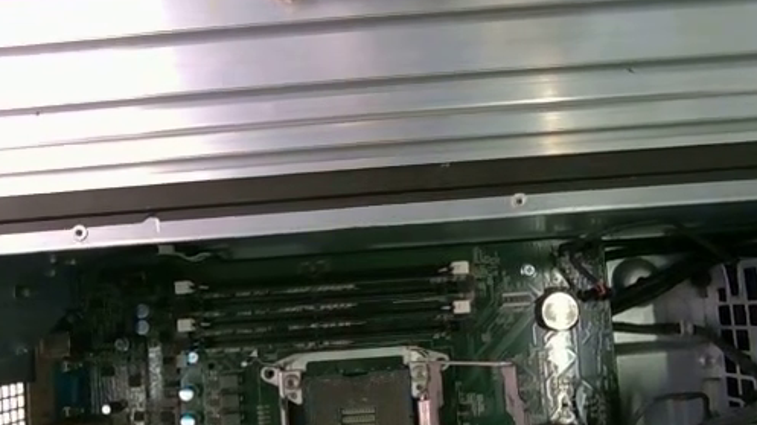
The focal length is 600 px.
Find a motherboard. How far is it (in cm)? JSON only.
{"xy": [206, 361], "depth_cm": 33.2}
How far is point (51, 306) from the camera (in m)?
0.279
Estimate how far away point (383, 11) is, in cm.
36.7
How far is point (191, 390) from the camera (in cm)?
32.4
